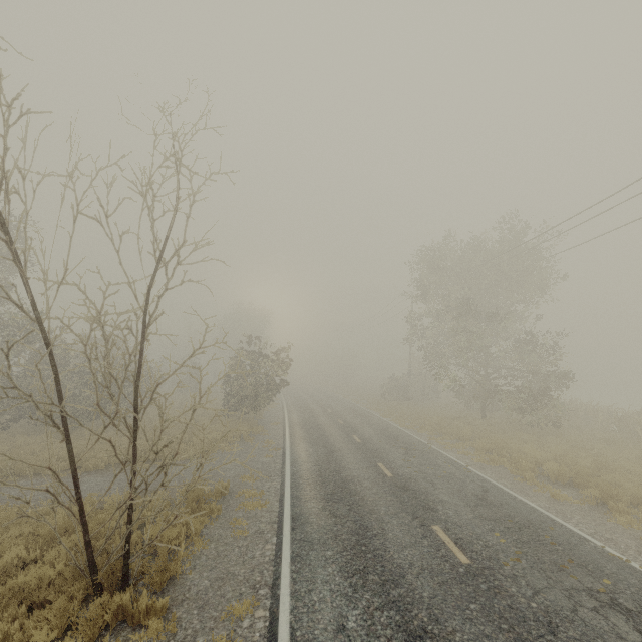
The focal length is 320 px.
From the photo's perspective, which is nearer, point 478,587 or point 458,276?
point 478,587

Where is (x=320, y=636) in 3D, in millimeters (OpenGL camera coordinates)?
(-7, -4695, -4777)

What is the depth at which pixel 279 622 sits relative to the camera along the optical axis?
5082mm

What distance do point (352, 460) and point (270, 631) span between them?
846 centimetres

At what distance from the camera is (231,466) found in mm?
13031

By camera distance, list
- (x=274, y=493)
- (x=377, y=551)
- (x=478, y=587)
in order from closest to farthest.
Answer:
(x=478, y=587) → (x=377, y=551) → (x=274, y=493)

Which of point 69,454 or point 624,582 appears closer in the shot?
point 69,454

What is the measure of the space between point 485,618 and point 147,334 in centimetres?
778

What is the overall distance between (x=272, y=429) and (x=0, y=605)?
15.3m

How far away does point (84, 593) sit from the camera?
5867 millimetres

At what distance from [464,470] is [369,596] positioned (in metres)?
8.32

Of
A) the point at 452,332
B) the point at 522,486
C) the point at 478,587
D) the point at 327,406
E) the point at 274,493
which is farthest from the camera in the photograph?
the point at 327,406

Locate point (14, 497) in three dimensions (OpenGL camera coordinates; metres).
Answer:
(-5.26, -3.02, -5.51)

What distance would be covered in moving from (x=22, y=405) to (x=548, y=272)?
31444mm

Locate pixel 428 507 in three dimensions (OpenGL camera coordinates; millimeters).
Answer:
(3013, -5199, -8969)

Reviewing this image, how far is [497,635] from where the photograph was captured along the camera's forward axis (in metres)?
4.73

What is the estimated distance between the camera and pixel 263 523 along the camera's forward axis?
27.8 feet

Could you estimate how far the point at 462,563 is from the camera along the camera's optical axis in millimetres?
6441

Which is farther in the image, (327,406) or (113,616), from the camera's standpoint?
(327,406)

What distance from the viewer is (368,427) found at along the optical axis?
20062 millimetres

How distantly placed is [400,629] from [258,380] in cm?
1805

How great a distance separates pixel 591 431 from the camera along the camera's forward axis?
19562 mm
